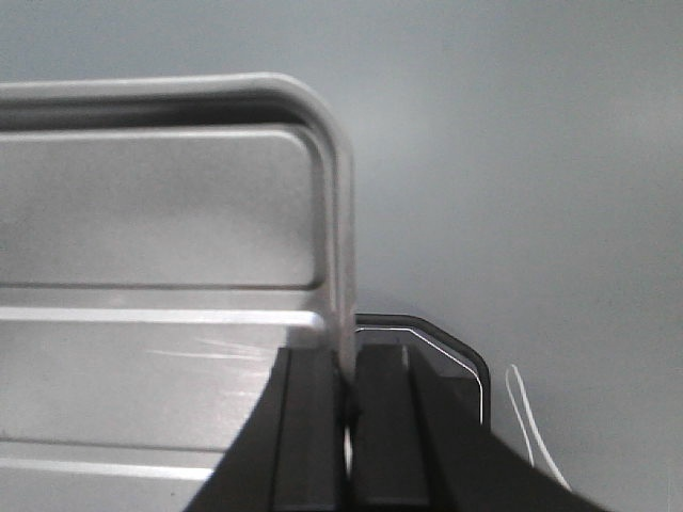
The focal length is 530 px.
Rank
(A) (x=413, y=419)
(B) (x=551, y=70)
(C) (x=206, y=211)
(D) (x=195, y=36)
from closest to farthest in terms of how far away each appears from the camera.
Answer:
1. (A) (x=413, y=419)
2. (C) (x=206, y=211)
3. (B) (x=551, y=70)
4. (D) (x=195, y=36)

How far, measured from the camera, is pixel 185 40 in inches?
53.86

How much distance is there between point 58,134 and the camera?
137 mm

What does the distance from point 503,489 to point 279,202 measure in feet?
0.264

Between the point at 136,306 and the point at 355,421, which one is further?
the point at 136,306

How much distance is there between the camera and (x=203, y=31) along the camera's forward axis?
1.359m

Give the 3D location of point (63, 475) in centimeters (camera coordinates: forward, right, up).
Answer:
(16.1, -8.4, -7.2)

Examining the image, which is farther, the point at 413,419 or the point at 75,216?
the point at 75,216

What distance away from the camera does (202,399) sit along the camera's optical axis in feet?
0.439

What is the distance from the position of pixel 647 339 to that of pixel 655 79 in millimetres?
615

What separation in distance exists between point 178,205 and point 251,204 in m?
0.017

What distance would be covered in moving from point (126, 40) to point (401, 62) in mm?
793

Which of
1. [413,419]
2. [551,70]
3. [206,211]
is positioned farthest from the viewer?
[551,70]

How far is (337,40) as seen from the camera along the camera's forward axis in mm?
1044

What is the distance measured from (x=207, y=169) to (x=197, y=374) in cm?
5.1

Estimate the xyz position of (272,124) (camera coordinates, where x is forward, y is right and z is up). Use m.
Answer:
(0.128, -0.017, 0.028)

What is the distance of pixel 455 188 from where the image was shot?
3.162ft

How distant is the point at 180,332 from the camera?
0.132m

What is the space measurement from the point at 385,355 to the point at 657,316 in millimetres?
1074

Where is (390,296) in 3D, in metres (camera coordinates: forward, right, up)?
(1.092, 0.101, -0.120)

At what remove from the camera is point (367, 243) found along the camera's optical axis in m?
1.139

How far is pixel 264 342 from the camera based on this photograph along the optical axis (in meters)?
0.138

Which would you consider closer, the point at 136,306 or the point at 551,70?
the point at 136,306
